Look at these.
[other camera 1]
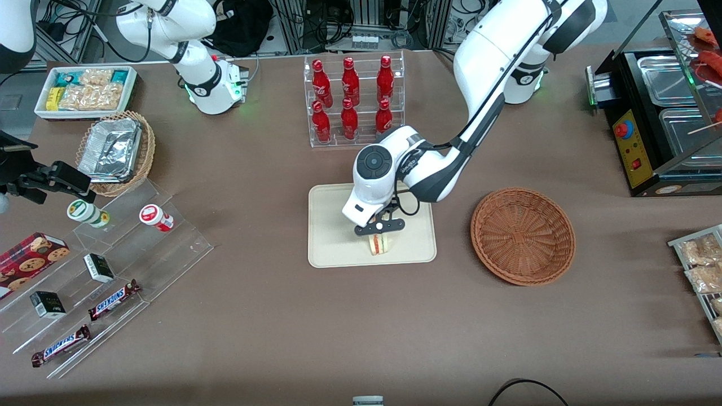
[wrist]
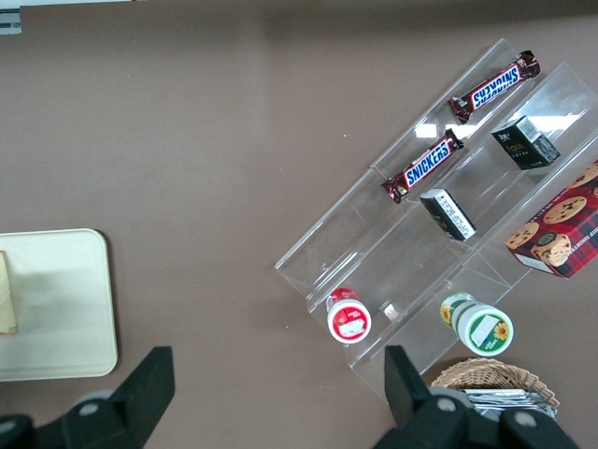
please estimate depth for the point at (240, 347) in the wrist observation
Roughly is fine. 635 millimetres.
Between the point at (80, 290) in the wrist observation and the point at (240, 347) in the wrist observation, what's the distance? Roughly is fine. 282 millimetres.
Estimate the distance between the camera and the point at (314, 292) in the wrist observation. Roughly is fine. 625 millimetres.
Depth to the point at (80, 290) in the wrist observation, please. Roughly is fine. 621 millimetres.
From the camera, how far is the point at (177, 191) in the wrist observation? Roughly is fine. 613 millimetres.
